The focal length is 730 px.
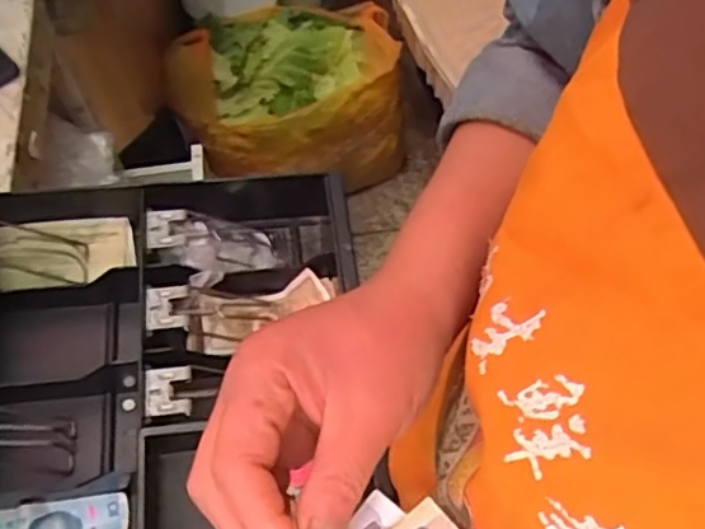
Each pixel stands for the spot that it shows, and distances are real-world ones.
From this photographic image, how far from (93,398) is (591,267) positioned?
1.302ft

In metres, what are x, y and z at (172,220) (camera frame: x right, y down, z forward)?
(-0.134, -0.033, 0.543)

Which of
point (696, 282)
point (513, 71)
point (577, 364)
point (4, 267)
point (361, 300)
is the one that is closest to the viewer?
point (696, 282)

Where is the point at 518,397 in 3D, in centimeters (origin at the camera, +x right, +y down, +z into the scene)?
(5.3, 4.2, 23.3)

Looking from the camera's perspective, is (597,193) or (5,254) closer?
(597,193)

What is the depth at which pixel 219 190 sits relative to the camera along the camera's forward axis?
1.901ft

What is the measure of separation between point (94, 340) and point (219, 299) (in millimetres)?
101

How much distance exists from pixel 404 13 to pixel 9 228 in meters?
1.138

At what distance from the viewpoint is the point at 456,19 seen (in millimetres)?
1477

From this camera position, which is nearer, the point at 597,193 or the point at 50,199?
the point at 597,193

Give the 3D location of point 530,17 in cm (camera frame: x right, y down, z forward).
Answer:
(8.6, -11.9, 35.6)

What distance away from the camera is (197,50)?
1.392 meters

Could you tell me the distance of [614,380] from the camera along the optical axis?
213mm

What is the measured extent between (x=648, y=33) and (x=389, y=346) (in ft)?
0.437

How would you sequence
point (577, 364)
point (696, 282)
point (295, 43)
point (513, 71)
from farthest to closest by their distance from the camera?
point (295, 43) > point (513, 71) > point (577, 364) > point (696, 282)

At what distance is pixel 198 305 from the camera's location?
0.526m

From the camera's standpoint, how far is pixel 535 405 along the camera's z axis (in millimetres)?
228

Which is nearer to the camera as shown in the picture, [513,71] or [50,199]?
[513,71]

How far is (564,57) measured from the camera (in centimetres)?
34.4

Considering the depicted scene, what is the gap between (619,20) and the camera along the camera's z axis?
0.825ft

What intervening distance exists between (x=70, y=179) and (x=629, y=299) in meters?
0.692

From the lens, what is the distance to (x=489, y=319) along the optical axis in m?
0.249

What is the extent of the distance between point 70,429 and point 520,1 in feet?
1.277
